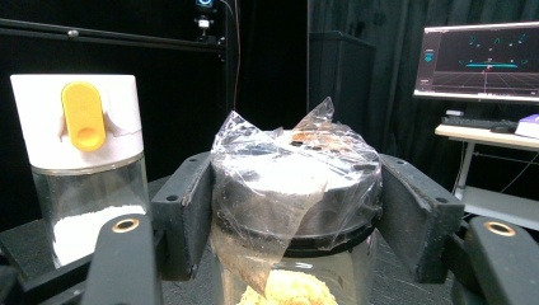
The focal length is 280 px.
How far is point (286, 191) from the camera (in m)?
0.058
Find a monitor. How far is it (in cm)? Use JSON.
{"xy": [479, 59], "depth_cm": 132.8}
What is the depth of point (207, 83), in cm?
134.2
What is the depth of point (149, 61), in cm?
108.8
